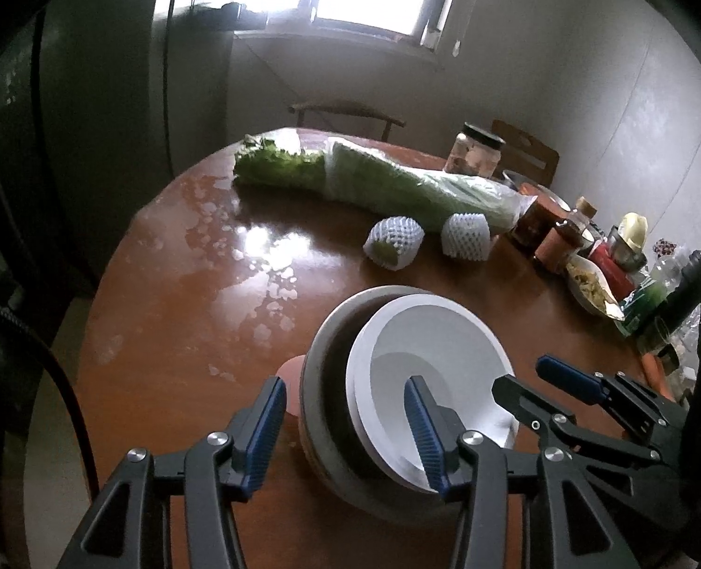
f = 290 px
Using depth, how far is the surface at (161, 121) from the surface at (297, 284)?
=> 68.2 cm or so.
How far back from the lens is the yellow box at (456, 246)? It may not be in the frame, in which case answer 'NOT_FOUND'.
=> NOT_FOUND
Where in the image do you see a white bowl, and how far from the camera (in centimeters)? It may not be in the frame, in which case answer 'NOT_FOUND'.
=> (435, 337), 17.4 cm
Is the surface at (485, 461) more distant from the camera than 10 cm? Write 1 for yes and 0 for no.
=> 0
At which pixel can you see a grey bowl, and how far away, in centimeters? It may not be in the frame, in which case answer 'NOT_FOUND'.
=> (327, 356), 13.8 cm
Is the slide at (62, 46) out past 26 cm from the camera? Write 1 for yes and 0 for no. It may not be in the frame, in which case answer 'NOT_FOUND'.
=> NOT_FOUND
